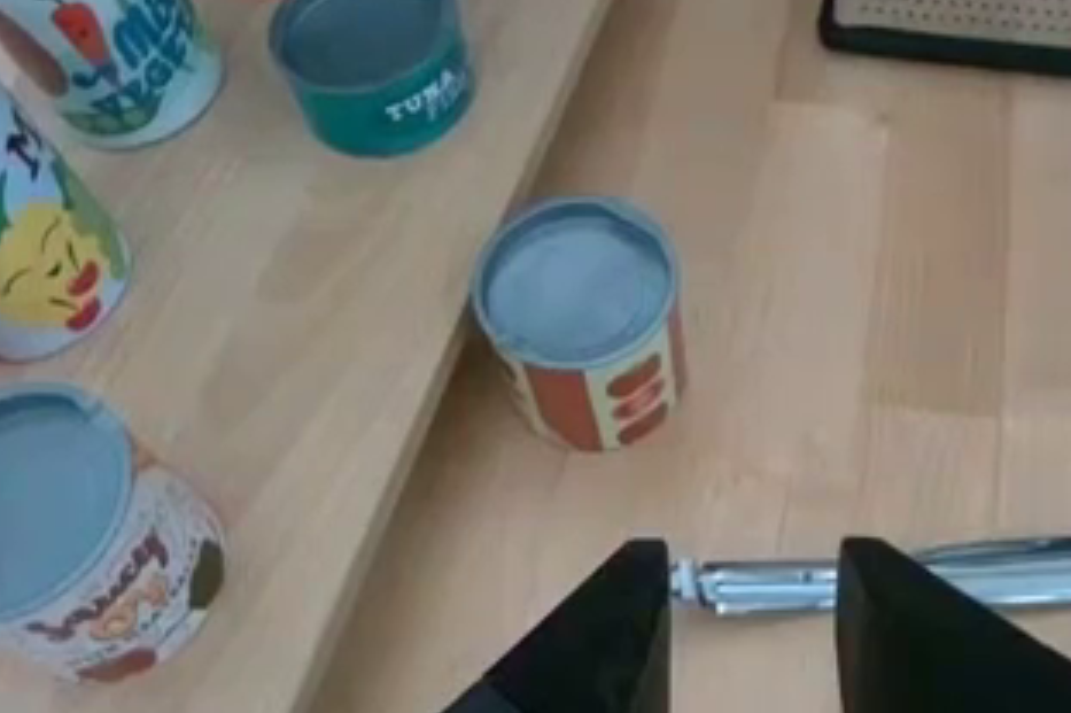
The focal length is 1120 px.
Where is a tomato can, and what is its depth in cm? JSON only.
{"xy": [576, 277], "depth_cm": 35.2}
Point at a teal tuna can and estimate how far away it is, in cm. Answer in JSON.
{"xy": [363, 32], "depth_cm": 38.0}
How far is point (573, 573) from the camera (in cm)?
35.6
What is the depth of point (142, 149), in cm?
39.7
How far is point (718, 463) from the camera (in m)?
0.37
